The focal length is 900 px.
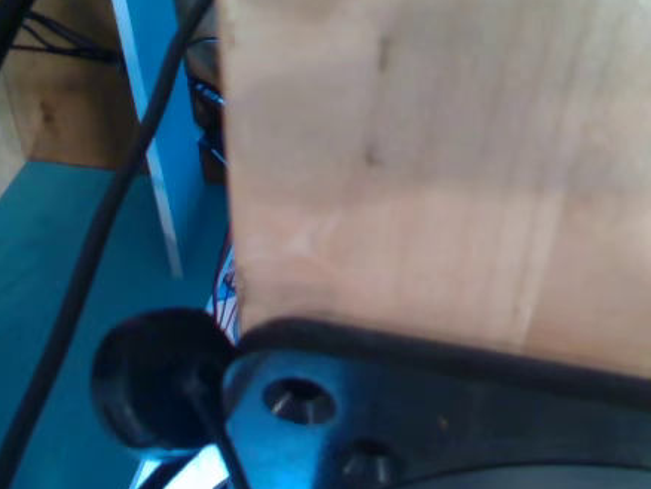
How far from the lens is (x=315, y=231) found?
0.121 m

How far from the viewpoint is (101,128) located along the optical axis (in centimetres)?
120.4

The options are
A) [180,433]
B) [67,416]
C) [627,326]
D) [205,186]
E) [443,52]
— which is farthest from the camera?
[205,186]

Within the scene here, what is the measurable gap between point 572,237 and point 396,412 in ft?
0.130

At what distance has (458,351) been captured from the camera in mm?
131

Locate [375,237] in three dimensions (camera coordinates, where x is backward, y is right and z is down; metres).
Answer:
(-0.120, 0.007, -0.001)

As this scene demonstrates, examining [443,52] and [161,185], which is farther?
[161,185]

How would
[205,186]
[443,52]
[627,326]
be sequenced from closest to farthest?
[443,52]
[627,326]
[205,186]

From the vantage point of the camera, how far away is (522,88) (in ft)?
0.333

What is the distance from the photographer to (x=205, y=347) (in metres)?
0.150

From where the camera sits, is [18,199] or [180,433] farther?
[18,199]

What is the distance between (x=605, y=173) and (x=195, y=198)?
1.101 meters

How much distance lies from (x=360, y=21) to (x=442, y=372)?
0.052m

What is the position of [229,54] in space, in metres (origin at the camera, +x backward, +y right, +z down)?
(-0.106, -0.011, -0.022)

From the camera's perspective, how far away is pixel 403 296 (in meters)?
0.126

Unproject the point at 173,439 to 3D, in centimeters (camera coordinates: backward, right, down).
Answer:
(-14.5, -2.5, 3.1)

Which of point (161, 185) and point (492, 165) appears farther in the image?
point (161, 185)

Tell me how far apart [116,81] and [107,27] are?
0.253ft

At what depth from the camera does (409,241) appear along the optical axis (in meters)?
0.119

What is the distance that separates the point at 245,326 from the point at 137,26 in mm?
883

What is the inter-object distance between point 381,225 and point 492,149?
0.74 inches

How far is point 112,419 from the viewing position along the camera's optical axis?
0.144m

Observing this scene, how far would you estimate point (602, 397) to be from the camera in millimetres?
125
